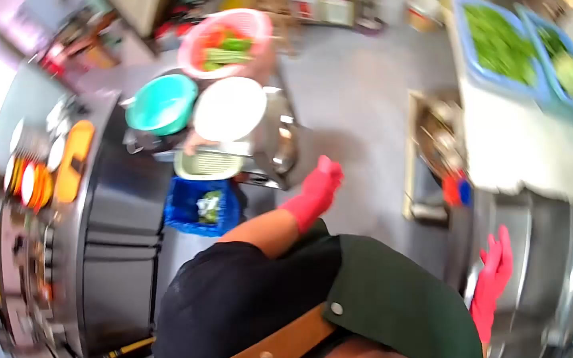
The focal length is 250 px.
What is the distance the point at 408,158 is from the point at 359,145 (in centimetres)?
32.7

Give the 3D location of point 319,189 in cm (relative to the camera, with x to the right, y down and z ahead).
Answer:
(6.8, 2.3, 51.2)

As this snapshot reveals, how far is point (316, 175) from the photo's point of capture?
1.769ft

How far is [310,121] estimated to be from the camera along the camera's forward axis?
5.272ft

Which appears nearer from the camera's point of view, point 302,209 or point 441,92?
point 302,209

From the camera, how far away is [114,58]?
88.20 inches

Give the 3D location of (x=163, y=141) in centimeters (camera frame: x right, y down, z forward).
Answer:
(-42.3, -12.2, 76.0)

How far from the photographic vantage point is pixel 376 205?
4.480 feet

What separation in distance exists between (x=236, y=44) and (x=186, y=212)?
2.894 feet

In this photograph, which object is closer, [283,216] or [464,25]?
[283,216]

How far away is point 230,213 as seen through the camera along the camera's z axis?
3.775 feet

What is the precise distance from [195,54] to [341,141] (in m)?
1.051

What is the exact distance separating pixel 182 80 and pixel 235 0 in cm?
127.2

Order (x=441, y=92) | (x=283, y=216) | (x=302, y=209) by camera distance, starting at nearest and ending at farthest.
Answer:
1. (x=283, y=216)
2. (x=302, y=209)
3. (x=441, y=92)

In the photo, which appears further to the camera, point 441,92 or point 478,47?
point 441,92

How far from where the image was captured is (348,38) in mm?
1583

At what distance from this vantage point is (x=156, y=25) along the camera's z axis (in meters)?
1.605

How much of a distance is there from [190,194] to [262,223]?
38.35 inches

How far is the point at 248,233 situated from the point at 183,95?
20.19 inches

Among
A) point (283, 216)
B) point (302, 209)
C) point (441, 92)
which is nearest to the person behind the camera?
point (283, 216)

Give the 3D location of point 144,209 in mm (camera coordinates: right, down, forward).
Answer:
(-695, 157, 1048)

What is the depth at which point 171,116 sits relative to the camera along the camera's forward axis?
68.9 cm

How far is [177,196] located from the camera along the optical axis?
45.31 inches
